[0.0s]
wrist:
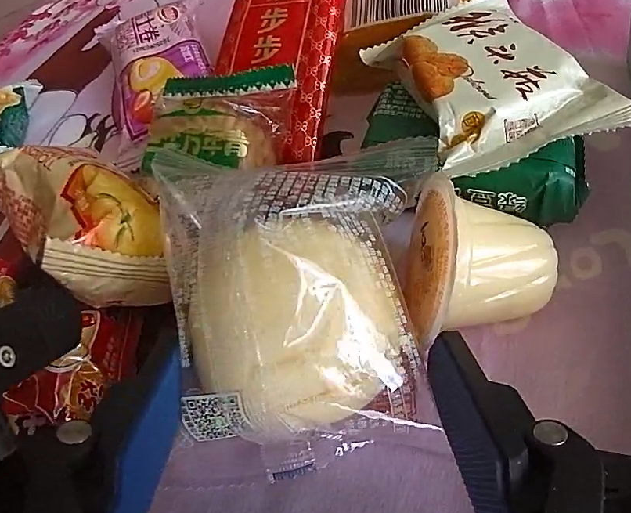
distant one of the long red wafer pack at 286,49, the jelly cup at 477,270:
the long red wafer pack
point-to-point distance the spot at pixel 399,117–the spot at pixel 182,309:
3.7 inches
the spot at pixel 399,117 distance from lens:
6.0 inches
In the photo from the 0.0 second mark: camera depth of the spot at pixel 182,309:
4.5 inches
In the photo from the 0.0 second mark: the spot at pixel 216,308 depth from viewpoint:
4.2 inches
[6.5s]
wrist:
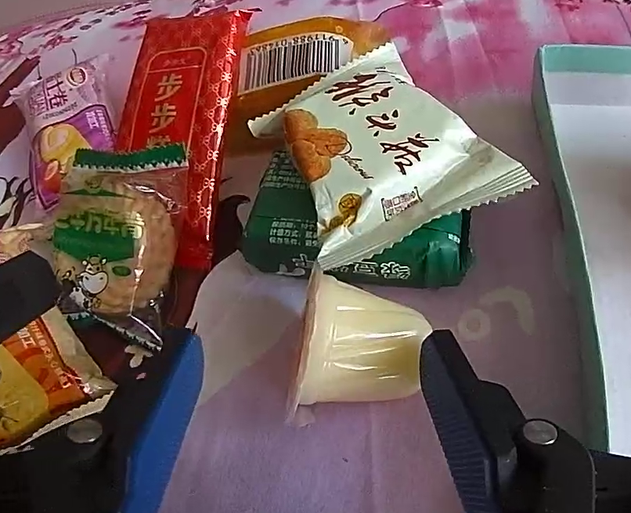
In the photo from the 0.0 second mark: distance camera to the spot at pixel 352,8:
7.2 inches
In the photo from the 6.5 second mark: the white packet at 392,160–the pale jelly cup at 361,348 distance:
2.1 inches
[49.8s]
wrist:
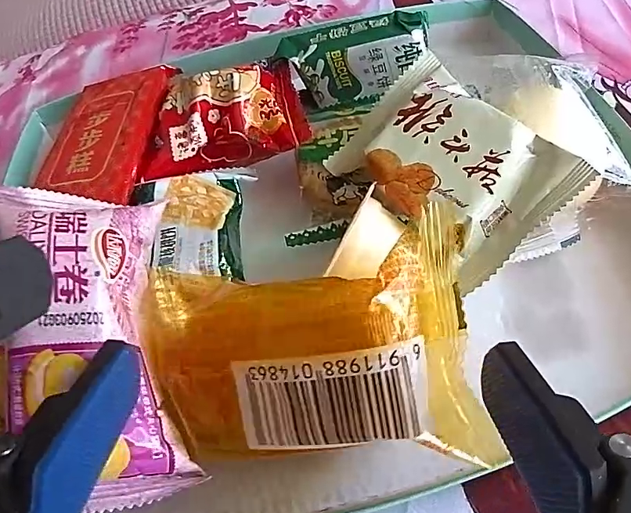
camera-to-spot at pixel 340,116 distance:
7.9 inches
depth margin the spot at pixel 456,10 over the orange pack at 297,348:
5.0 inches
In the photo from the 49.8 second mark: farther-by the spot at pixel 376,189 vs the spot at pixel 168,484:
1.6 inches
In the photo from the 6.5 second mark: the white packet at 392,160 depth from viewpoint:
5.3 inches
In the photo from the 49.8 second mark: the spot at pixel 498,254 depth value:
5.7 inches
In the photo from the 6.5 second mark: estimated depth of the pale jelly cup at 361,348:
4.8 inches
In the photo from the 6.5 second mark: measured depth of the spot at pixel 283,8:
10.8 inches
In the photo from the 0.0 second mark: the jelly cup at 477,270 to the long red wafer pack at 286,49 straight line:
4.8 inches
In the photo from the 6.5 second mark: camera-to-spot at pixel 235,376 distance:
6.0 inches
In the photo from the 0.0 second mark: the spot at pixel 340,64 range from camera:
7.4 inches
